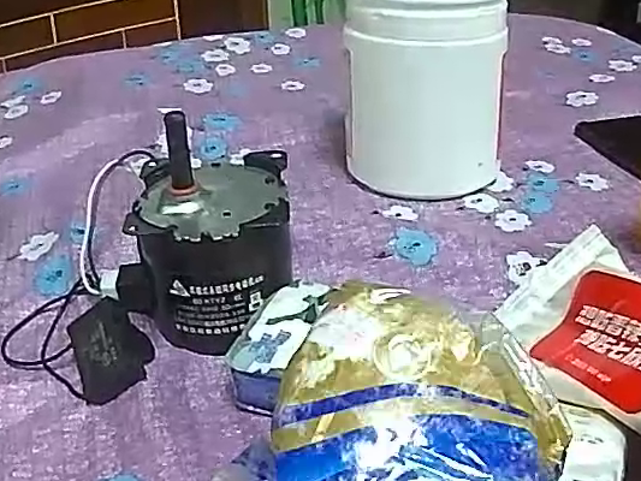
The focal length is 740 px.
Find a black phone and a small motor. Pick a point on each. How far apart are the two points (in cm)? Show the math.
Black phone: at (627, 142), depth: about 43.0 cm
Small motor: at (212, 230), depth: about 25.2 cm
Offset across the image: about 23.0 cm
Depth offset = 43.0 - 25.2 = 17.8 cm
Distance = sqrt(offset across the image^2 + depth offset^2) = sqrt(23.0^2 + 17.8^2) = 29.1 cm
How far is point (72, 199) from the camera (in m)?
0.383
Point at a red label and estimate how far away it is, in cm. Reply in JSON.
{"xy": [627, 338], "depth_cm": 21.6}
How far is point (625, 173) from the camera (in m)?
0.406
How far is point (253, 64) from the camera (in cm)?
55.9
